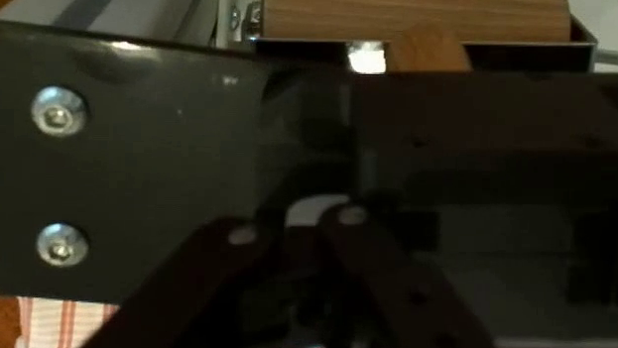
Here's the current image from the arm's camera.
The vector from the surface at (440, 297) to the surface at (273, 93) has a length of 9.3 cm.
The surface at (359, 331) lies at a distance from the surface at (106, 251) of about 11.5 cm.
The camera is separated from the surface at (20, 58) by 17.5 cm.
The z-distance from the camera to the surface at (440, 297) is 9.7 cm.
